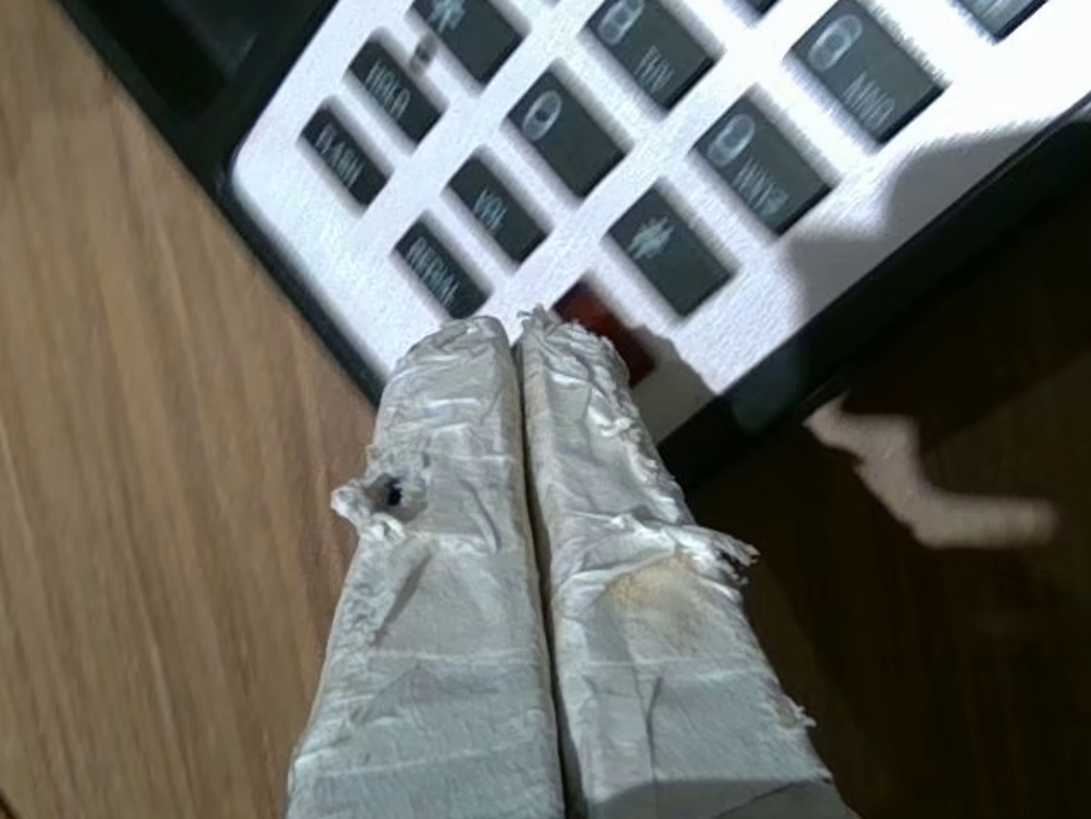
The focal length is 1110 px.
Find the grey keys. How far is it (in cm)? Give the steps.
Position in the image: (652, 64)
Endpoints: (608, 0), (688, 87)
Span in pixels = sqrt((688 - 608)**2 + (87 - 0)**2) = 118 px
Actual span ~ 1.4 cm
Depth = focal length * actual span / span in pixels = 1110 * 1.4 / 118 = 13.2 cm
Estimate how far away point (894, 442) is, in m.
0.156
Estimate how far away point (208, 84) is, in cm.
16.8
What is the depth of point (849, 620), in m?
0.163
